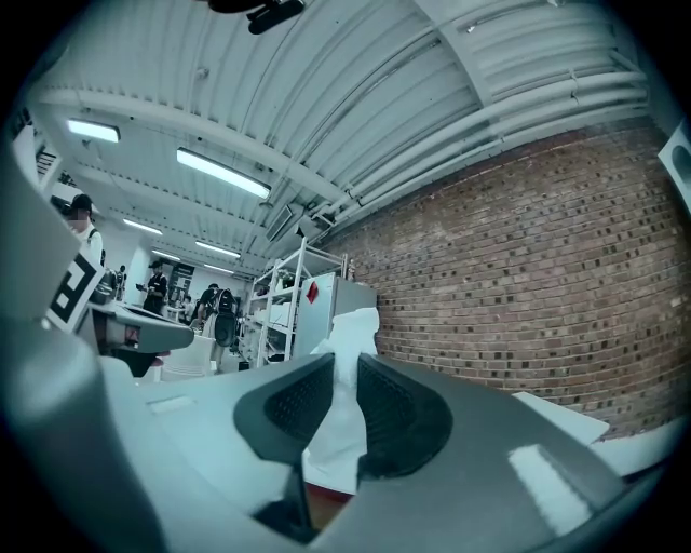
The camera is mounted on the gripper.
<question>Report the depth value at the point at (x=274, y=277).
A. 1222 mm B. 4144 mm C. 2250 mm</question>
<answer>C</answer>
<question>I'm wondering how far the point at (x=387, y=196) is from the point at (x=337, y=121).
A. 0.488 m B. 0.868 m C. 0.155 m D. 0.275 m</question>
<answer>B</answer>
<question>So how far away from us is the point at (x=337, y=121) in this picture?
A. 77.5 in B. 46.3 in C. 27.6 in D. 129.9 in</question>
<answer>B</answer>
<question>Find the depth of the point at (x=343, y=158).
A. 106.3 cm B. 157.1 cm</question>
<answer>B</answer>
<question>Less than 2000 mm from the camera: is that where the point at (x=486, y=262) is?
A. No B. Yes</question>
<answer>B</answer>
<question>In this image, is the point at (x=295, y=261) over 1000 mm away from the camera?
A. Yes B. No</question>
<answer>A</answer>
